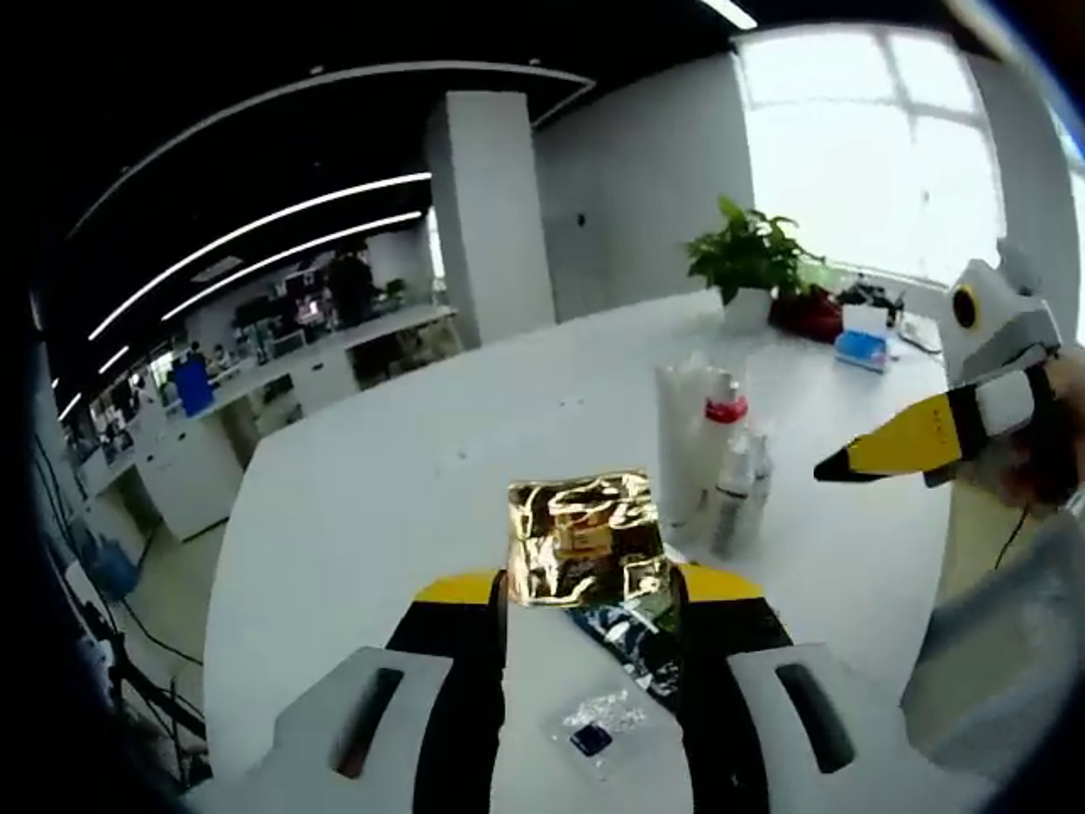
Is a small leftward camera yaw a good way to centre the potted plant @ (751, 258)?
no
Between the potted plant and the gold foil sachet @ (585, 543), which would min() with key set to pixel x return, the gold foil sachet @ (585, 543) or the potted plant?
the gold foil sachet
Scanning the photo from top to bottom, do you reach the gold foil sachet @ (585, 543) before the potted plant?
no
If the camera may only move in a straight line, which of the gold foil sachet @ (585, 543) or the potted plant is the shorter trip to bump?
the gold foil sachet
